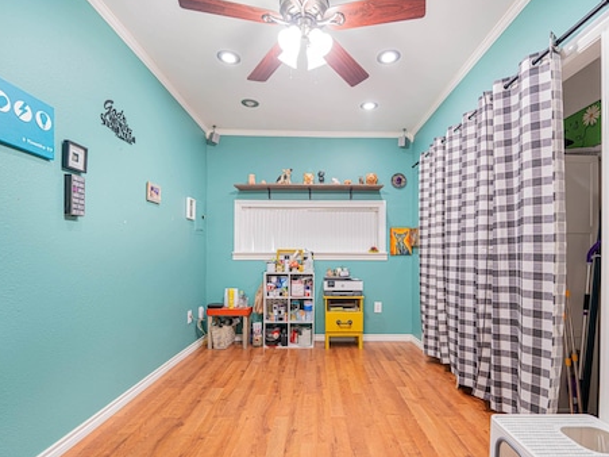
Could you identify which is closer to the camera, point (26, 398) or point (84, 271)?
point (26, 398)

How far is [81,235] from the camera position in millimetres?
1921

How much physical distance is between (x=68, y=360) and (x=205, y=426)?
842 mm

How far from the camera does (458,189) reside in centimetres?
250

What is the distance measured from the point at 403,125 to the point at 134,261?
3.11 metres

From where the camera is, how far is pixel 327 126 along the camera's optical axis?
3.88 metres

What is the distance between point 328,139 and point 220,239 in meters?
1.84

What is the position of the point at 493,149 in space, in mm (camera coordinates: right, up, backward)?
(1250, 513, -2021)

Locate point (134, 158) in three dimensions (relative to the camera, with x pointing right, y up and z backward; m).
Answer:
(-1.23, 0.50, -2.51)

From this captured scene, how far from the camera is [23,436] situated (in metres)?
1.51

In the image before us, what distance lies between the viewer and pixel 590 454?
942 millimetres

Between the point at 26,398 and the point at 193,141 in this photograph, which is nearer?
the point at 26,398

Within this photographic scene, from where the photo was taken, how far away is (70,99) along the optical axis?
6.24 feet

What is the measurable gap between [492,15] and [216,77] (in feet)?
7.00

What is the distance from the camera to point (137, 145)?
101 inches

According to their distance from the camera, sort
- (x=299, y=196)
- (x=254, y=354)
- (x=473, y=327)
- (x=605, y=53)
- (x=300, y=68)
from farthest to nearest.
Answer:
(x=299, y=196) > (x=254, y=354) > (x=300, y=68) > (x=473, y=327) > (x=605, y=53)

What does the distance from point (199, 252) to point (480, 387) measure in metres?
3.11

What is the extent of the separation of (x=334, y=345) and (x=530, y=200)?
271 centimetres

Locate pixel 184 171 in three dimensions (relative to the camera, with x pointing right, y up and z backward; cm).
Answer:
(-121, 57, -343)

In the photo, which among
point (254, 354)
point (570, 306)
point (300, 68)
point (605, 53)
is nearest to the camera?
point (605, 53)

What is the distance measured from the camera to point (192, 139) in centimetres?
365

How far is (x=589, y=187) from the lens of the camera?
6.02 feet

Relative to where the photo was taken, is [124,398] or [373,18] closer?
[373,18]
